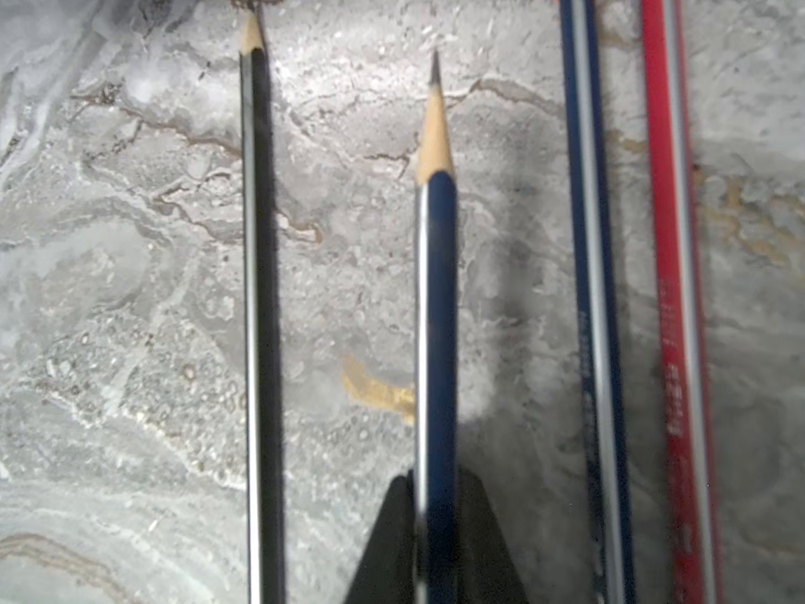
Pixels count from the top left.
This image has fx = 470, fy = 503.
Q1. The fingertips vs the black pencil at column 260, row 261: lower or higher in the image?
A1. lower

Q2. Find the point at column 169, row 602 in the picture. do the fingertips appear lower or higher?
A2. higher

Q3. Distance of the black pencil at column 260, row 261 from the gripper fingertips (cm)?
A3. 7 cm

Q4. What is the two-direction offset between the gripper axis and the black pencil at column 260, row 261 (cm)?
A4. left 5 cm, up 3 cm

